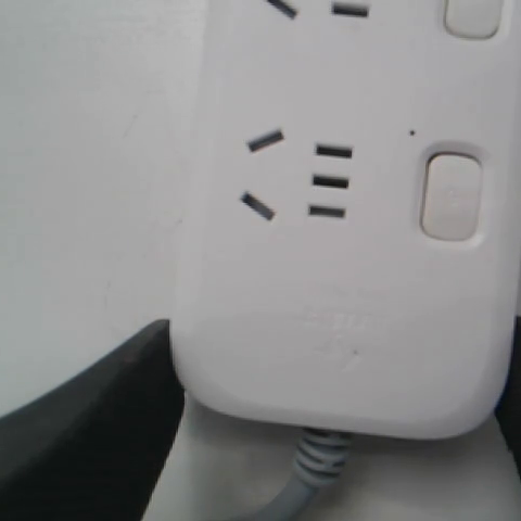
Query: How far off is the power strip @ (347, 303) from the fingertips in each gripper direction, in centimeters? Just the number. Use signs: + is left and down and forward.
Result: (-0.1, -2.3, -0.8)
